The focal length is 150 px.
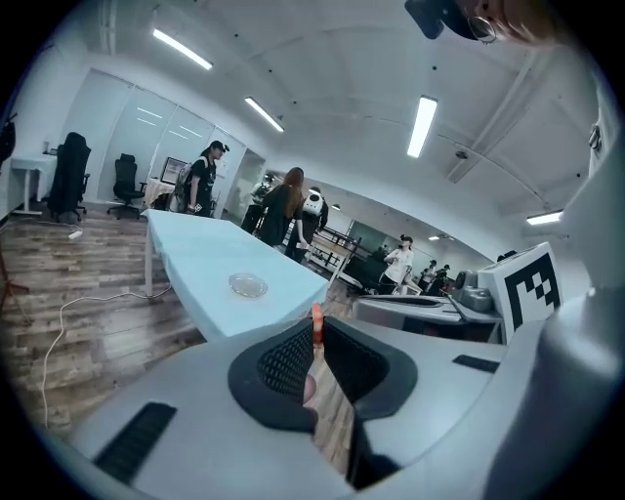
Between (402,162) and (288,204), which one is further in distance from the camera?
(402,162)

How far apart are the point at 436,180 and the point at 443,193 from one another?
1.141 feet

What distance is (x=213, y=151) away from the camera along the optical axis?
1.521m

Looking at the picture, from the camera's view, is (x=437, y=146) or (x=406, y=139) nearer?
(x=437, y=146)

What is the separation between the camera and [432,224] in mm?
2653

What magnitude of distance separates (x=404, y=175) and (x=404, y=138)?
887 mm

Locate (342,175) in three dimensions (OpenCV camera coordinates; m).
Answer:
(0.720, -1.834, 3.461)

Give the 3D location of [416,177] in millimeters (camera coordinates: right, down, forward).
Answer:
(2293, -1581, 2719)

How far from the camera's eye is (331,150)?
350.5 cm

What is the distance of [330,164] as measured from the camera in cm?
356.0

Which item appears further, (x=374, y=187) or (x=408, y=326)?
(x=374, y=187)

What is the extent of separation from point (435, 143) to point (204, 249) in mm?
3935

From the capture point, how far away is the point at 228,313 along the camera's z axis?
0.383 meters

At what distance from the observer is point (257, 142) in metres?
3.663

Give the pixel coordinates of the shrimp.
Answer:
(317,324)

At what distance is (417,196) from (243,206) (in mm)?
4880

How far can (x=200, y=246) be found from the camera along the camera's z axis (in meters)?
0.661

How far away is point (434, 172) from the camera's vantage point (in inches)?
99.49
